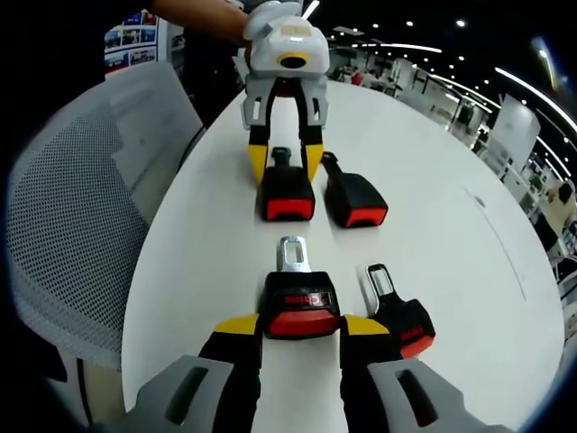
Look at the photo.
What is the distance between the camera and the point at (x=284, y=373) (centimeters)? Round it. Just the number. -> 11
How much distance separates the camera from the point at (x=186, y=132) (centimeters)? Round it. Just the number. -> 31
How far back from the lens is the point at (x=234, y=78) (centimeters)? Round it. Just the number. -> 87
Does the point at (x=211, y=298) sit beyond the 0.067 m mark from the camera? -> yes
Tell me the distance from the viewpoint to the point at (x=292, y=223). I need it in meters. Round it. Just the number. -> 0.20
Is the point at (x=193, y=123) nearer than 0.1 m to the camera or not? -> no
